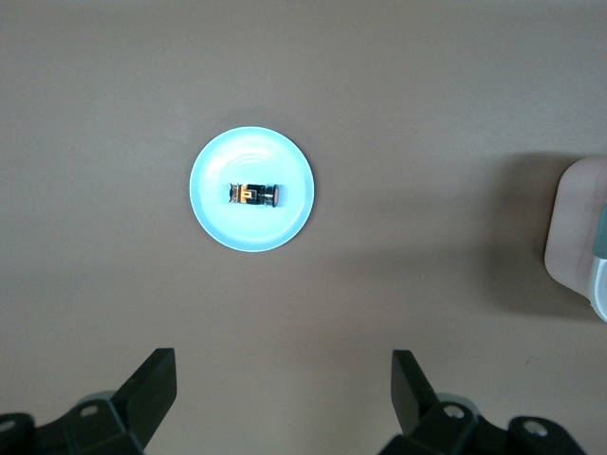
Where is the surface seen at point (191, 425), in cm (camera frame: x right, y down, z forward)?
(-19.8, 33.3, 62.7)

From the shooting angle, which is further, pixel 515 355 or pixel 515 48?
pixel 515 355

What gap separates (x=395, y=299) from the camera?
1.931 ft

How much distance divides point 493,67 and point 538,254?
29.4 centimetres

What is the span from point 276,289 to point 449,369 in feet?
1.038

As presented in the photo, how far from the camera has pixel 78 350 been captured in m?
0.605

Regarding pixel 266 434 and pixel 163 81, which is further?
pixel 266 434

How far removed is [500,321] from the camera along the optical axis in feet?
1.948

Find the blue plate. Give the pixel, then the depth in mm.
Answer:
(251, 224), 566 mm

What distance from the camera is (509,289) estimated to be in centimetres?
58.5

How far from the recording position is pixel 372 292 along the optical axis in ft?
1.926

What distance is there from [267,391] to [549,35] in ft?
2.281

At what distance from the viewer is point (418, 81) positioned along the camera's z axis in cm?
53.6

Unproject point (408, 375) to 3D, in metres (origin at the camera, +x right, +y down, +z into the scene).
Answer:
(0.035, 0.050, 0.127)

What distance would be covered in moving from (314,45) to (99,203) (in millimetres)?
404

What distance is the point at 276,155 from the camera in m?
0.546

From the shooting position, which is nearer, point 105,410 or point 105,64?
point 105,410

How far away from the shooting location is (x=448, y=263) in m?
0.579
